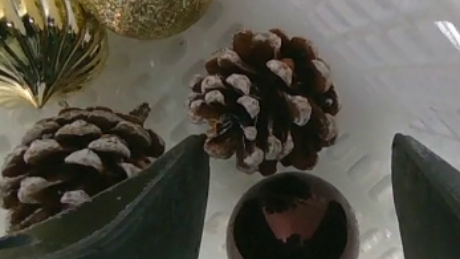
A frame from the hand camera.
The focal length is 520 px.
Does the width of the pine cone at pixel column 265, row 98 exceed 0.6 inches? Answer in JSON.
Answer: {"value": true}
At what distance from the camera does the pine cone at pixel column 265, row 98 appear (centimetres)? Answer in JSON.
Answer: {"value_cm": 12.6}
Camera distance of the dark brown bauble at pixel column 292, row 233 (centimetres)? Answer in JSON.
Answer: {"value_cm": 13.5}
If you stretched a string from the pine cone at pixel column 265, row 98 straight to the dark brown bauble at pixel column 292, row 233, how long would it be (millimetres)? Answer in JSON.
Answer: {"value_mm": 37}
